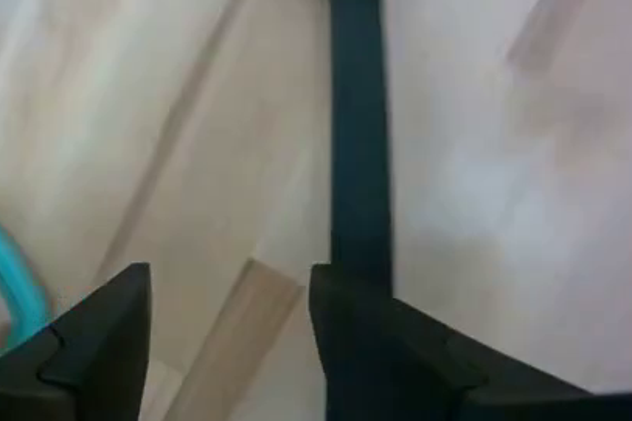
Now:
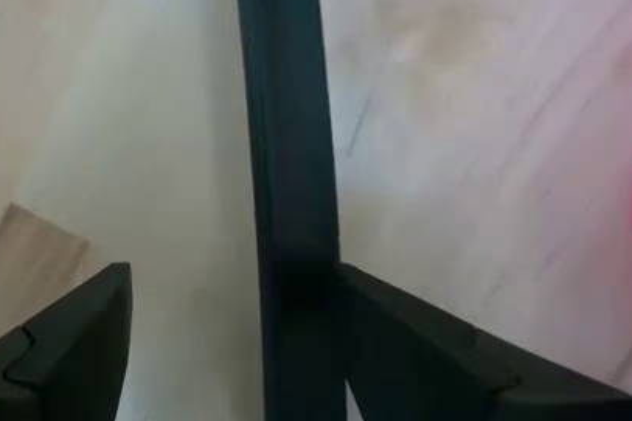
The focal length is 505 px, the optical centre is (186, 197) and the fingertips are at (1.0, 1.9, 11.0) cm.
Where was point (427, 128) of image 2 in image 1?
[563, 205]
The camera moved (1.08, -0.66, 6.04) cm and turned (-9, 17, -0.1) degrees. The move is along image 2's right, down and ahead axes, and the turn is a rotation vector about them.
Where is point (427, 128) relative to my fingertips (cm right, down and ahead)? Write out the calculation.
Same point in image 1: (563, 205)
Lens distortion: too large to triangulate
Estimated depth: about 11.7 cm
Right of the camera = (x - centre x) * depth / focal length = (427 - 186) * 11.7 / 505 = 5.6 cm
Down from the camera = (y - centre y) * depth / focal length = (128 - 197) * 11.7 / 505 = -1.6 cm
From the fingertips = (right, down, depth) - fingertips = (5.6, -1.6, 11.7) - (1.0, 1.9, 11.0) = (4.6, -3.5, 0.7) cm
If I closed now, would that point be between the fingertips? no
